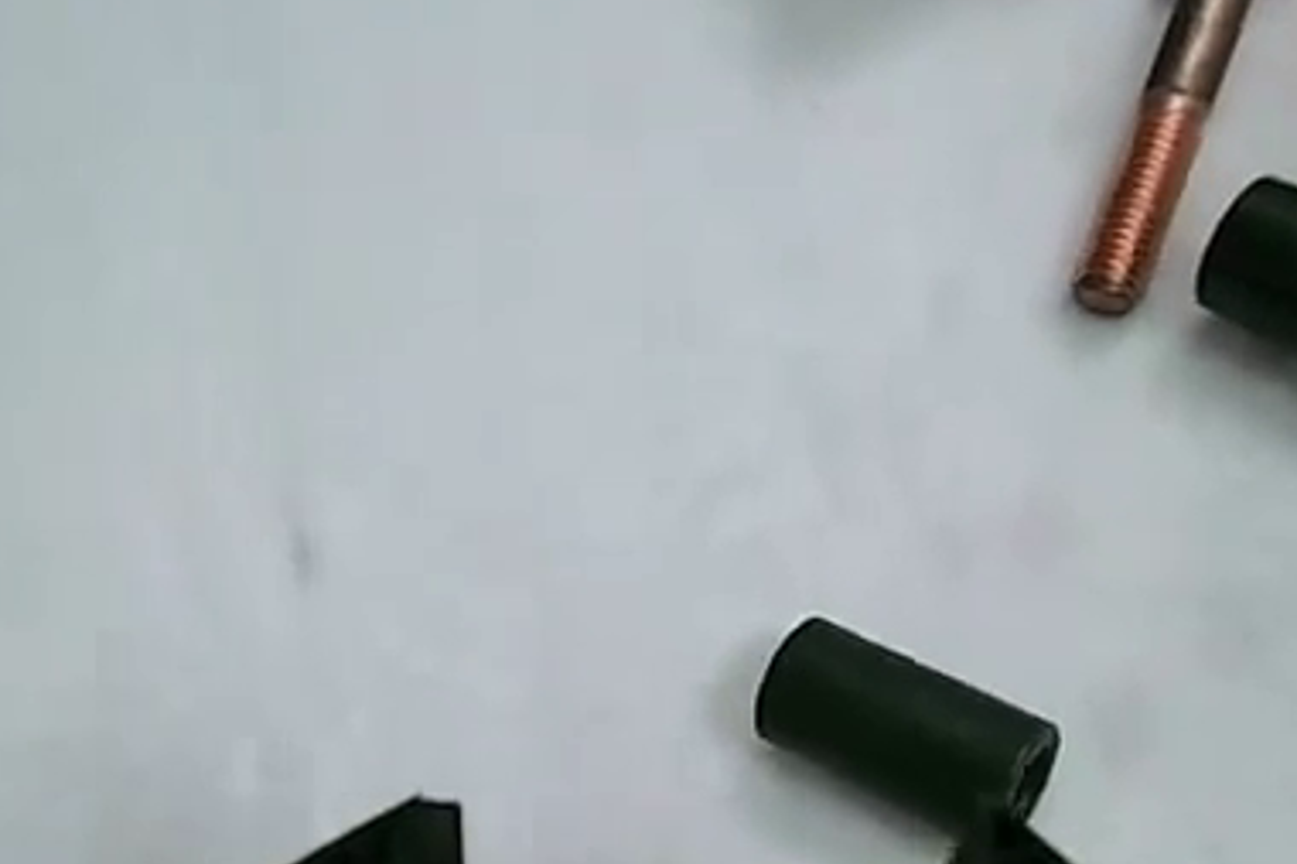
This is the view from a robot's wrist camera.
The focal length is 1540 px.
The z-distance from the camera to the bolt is 20.7 centimetres.
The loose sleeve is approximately 1.7 centimetres in width.
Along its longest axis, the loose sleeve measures 3.5 centimetres.
